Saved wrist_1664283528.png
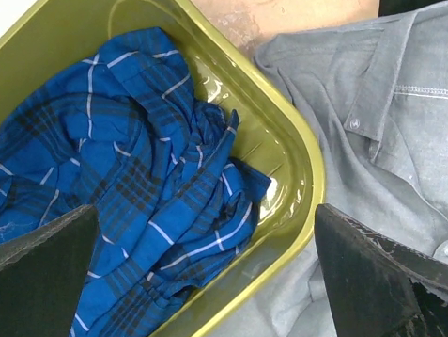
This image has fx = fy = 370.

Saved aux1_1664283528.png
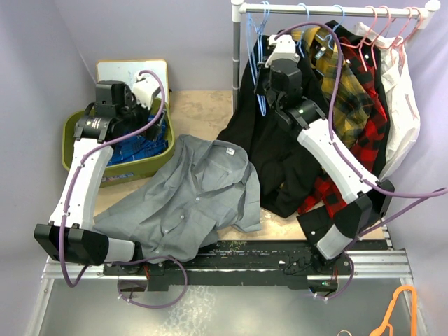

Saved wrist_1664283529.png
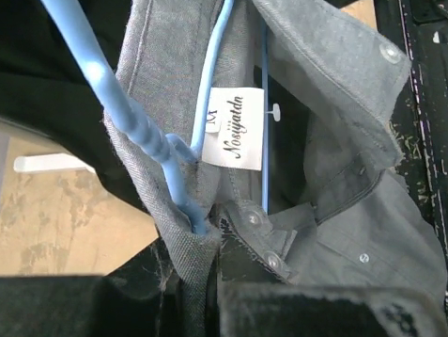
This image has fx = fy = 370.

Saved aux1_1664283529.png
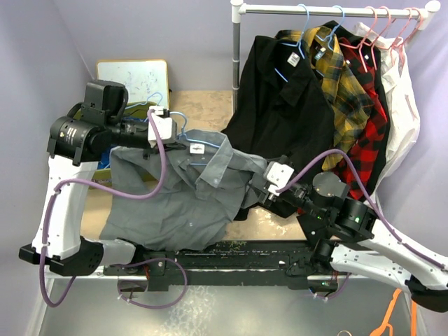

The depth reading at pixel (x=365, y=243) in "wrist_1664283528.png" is ten centimetres.
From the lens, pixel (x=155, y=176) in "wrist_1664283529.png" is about nine centimetres away.
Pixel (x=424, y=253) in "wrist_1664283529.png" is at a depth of forty-three centimetres.
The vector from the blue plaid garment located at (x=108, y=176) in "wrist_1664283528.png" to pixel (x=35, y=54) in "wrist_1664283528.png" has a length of thirteen centimetres.
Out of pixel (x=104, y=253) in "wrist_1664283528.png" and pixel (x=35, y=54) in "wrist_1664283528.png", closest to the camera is pixel (x=35, y=54) in "wrist_1664283528.png".
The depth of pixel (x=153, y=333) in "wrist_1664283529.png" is five centimetres.
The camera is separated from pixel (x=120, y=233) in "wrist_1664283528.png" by thirty-seven centimetres.
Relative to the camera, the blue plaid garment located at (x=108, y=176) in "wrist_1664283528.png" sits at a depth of thirty-seven centimetres.
